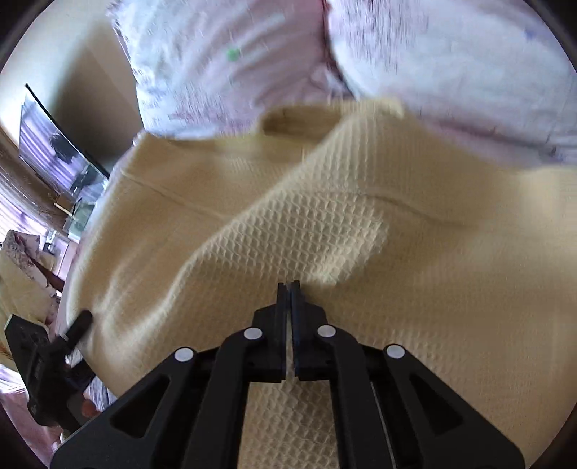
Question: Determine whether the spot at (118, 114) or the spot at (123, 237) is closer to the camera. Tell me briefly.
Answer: Pretty sure it's the spot at (123, 237).

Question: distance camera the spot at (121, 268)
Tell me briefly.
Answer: 16.3 cm, roughly.

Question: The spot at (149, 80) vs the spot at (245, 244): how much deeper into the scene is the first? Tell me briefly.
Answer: It's 13.4 cm deeper.

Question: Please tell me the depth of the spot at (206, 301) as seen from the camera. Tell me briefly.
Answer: Roughly 12.3 cm from the viewpoint.

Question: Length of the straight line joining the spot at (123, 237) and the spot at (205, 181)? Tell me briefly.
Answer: Around 10.5 cm, point to point.

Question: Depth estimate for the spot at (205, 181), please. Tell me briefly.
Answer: 21.0 cm from the camera.

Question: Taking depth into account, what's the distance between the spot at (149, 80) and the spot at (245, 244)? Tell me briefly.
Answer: That's roughly 39.1 cm.

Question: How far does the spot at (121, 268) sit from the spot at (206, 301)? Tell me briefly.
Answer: The distance is about 11.5 cm.

